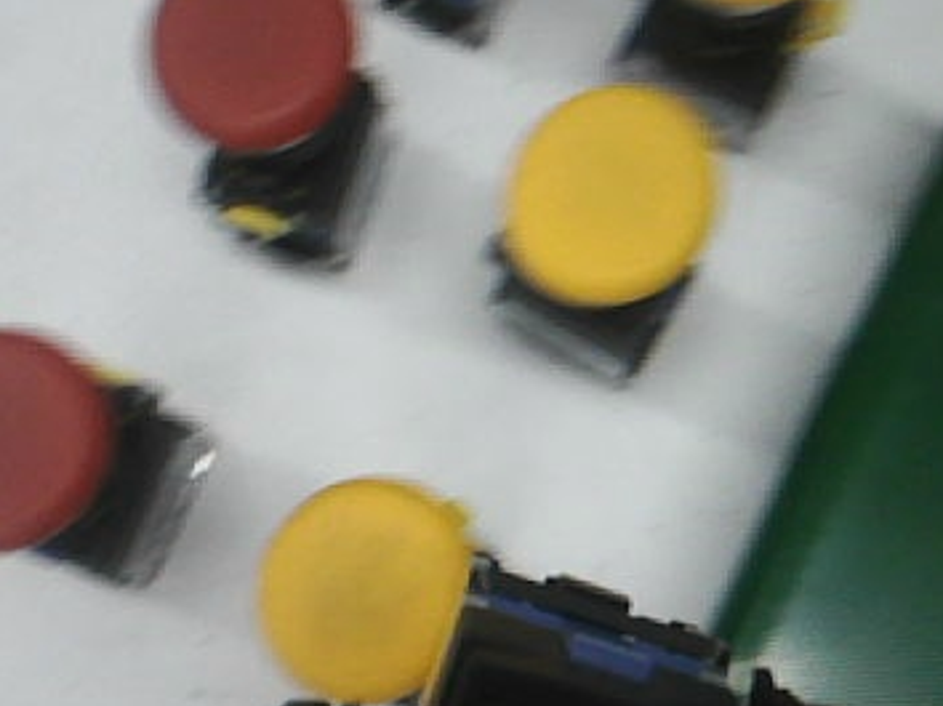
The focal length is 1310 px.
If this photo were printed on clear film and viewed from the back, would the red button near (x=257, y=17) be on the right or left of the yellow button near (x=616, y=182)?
right
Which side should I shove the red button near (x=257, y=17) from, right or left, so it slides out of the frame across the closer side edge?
right
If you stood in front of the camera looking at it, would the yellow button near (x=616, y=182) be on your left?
yes
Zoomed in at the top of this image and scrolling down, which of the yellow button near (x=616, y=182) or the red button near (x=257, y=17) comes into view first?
the red button
